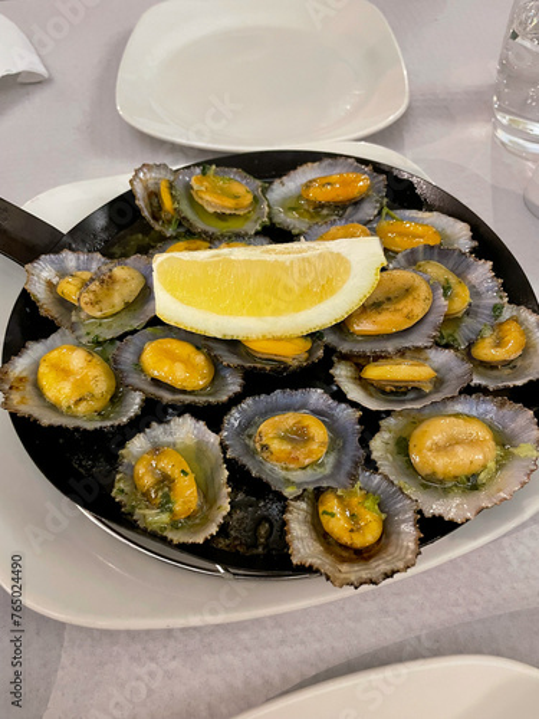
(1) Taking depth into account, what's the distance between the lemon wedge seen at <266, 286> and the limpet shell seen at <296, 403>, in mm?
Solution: 41
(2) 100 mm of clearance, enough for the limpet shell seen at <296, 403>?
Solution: yep
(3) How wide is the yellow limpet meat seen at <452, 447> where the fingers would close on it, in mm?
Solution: 27
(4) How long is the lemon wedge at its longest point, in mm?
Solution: 75
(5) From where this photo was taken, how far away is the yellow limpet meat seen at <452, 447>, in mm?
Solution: 270
